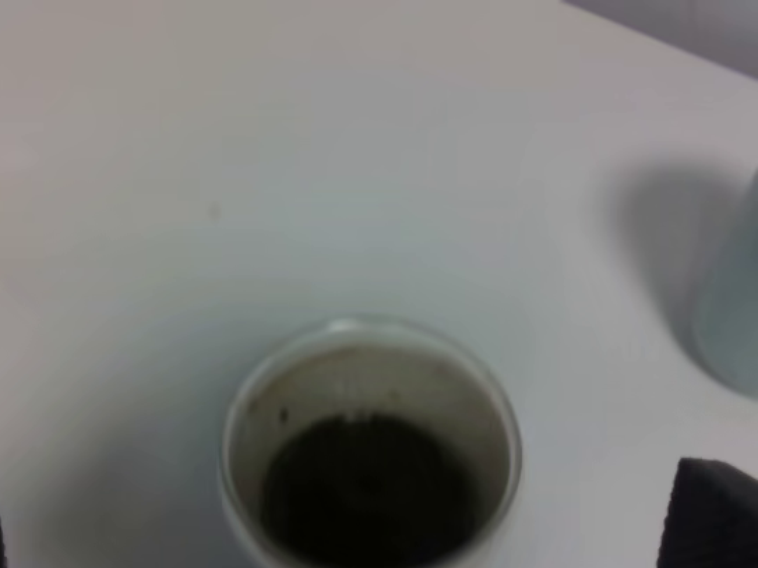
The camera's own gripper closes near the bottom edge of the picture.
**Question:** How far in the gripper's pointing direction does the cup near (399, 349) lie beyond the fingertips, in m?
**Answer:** approximately 0.130 metres

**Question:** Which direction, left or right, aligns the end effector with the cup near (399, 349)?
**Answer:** right

